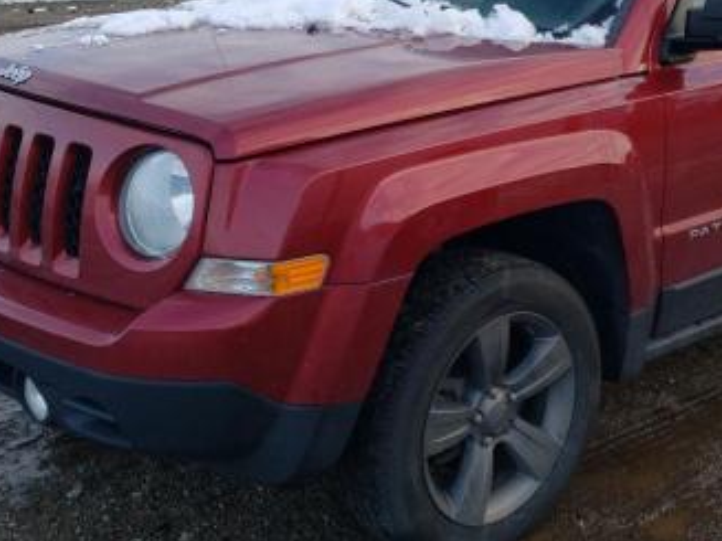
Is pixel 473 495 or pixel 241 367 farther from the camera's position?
pixel 473 495

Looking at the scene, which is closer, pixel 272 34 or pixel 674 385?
pixel 272 34

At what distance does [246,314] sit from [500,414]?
2.95 ft

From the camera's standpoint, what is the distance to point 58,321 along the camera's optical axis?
2674 mm

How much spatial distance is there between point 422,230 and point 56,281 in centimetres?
88

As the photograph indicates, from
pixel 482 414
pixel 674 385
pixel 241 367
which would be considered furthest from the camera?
pixel 674 385

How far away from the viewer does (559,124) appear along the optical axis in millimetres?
2912

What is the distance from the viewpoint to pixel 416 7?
3.52 meters

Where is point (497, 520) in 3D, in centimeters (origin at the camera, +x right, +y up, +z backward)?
(38, -68, -309)

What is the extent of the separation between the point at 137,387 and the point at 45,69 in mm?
959

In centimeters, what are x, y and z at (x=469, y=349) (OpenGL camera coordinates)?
(29, -21, -294)

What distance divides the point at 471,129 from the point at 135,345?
94 cm

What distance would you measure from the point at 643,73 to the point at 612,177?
346 millimetres

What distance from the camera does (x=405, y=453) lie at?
2.79 m

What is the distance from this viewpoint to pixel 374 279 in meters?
2.58

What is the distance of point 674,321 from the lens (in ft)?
11.4

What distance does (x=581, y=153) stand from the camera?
2.94 m

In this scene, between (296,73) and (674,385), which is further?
(674,385)

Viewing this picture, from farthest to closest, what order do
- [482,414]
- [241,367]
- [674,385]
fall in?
[674,385]
[482,414]
[241,367]

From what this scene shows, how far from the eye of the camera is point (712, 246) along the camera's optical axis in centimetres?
345

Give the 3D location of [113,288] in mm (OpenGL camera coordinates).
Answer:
(-560, -37, -2623)

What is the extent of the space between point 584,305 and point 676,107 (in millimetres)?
656

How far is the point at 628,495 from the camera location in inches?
136
